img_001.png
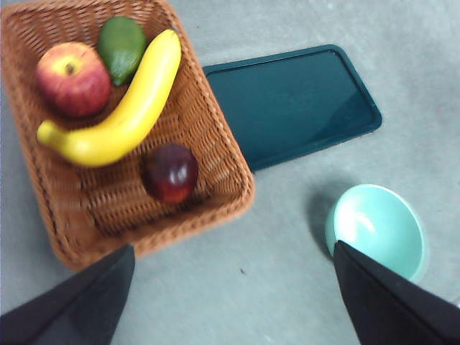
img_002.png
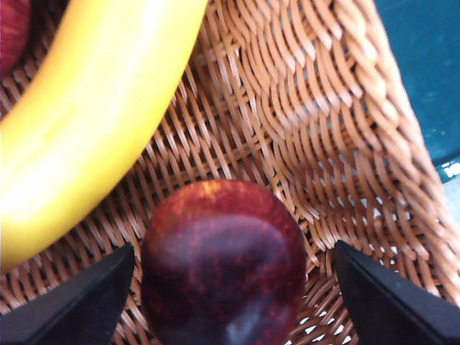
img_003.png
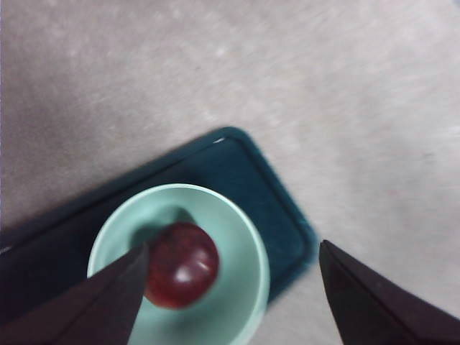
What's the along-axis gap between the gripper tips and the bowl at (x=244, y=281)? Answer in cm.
10.3cm
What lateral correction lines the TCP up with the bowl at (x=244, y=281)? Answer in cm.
right: 0.6cm
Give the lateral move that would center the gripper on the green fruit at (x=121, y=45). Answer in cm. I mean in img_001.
left: 12.6cm
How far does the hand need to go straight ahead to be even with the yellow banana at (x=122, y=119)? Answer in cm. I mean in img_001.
23.4cm
